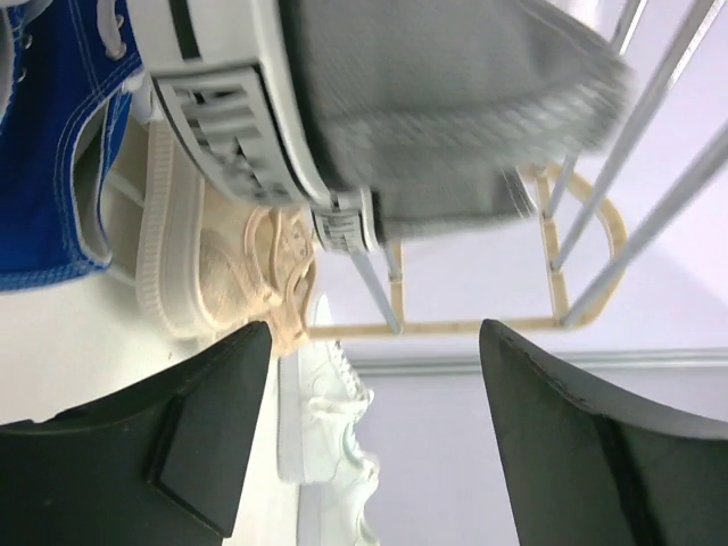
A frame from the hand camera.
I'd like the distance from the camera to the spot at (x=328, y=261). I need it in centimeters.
68.9 cm

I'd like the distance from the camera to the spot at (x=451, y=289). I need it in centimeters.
74.6 cm

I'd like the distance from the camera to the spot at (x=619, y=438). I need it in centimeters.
6.3 cm

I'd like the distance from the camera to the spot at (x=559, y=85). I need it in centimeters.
6.7 cm

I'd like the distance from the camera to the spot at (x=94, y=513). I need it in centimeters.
6.2 cm

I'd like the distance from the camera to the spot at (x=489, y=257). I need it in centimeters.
66.7 cm

